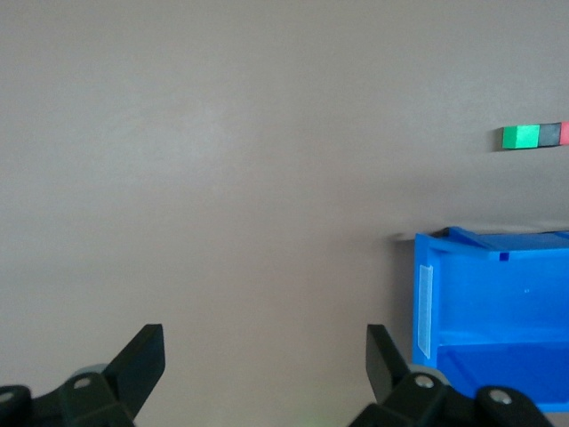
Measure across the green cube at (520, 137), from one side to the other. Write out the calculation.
True size ≈ 3.5 cm
Edge pixels: (520, 125), (520, 148)
Apparent size = 148 - 125 = 23 px
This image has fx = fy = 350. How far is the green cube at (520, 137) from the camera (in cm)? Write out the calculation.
Depth = focal length · true size / apparent size = 350 · 3.5 / 23 = 53.3 cm
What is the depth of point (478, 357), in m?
0.602
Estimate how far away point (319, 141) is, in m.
0.578
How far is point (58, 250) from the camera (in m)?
0.624
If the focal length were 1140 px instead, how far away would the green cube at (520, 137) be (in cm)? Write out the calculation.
Depth = focal length · true size / apparent size = 1140 · 3.5 / 23 = 173.5 cm
